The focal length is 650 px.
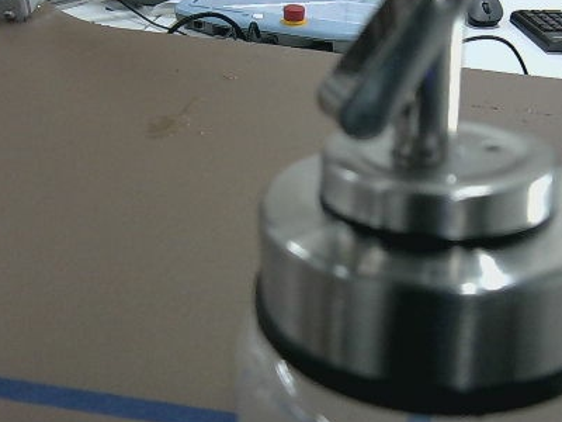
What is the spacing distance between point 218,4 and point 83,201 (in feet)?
1.91

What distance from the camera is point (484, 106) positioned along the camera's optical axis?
0.51 metres

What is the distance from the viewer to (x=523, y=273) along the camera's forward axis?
7.84 inches

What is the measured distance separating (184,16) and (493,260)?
77.0cm

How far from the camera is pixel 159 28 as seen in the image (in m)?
0.90

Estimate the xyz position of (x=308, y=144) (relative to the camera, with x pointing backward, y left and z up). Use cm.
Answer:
(-45.3, -1.9, 4.7)

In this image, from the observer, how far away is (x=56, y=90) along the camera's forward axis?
0.51 m

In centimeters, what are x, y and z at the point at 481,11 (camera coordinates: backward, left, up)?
(-95.6, -30.5, 30.4)

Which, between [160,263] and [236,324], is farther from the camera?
[160,263]

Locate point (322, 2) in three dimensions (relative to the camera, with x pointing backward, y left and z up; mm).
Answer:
(-933, -60, 304)

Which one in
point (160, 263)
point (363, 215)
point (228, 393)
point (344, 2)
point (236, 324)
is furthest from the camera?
point (344, 2)

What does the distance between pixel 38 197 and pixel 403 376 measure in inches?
10.88

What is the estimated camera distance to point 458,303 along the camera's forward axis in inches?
7.28

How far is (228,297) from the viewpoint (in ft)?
1.08

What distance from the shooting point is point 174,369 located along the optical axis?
0.29 meters

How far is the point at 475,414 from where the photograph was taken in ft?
0.64

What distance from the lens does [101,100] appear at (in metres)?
0.50

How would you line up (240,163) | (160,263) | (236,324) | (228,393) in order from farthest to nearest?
(240,163) > (160,263) > (236,324) > (228,393)

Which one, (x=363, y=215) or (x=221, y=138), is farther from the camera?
(x=221, y=138)

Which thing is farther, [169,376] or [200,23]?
[200,23]

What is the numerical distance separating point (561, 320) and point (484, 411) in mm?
42

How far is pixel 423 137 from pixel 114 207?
234 mm

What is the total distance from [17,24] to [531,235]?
0.53 m
